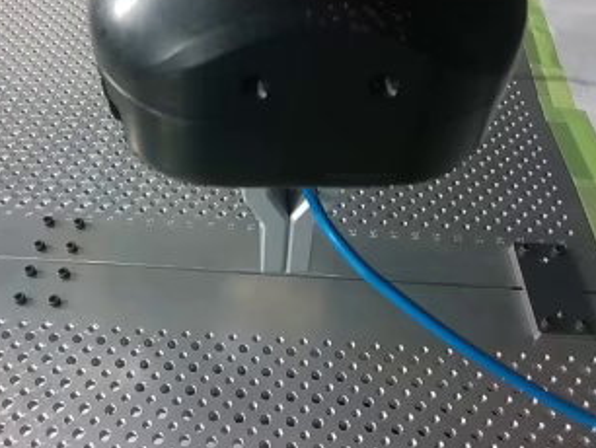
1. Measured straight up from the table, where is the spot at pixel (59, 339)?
0.0 inches
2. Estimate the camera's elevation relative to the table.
17.3 inches
